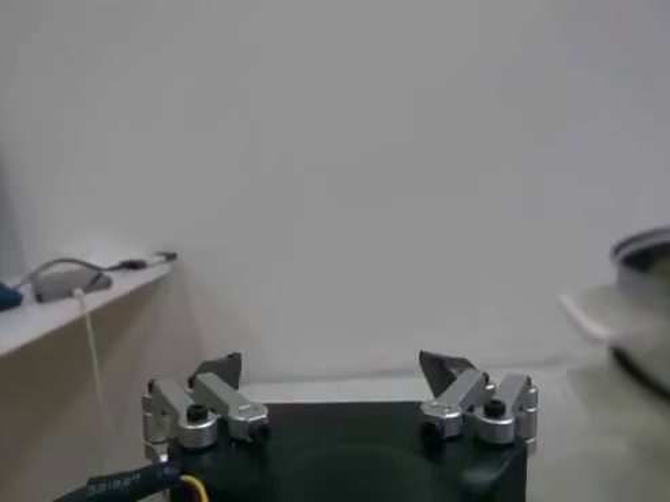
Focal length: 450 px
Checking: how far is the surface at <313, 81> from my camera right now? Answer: 62.0 centimeters
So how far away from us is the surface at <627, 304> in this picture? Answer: 30.3 centimeters
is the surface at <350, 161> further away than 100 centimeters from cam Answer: no
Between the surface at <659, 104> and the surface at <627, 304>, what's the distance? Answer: 40.9 centimeters
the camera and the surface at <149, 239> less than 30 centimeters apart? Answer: no
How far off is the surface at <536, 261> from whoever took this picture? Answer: 62.7 centimeters
